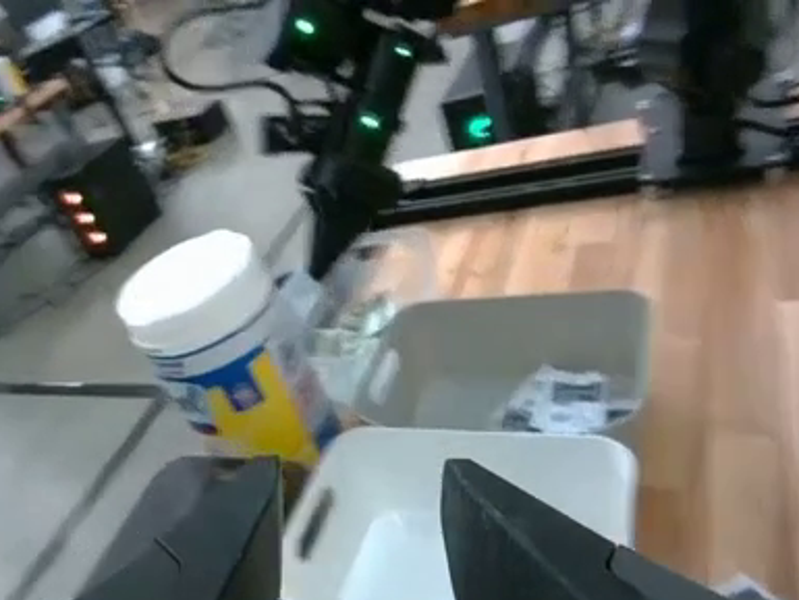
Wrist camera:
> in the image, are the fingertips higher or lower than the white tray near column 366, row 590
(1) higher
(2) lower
1
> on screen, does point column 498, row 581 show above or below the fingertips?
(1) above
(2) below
2
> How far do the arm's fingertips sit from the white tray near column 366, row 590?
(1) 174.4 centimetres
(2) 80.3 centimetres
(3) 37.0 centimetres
3
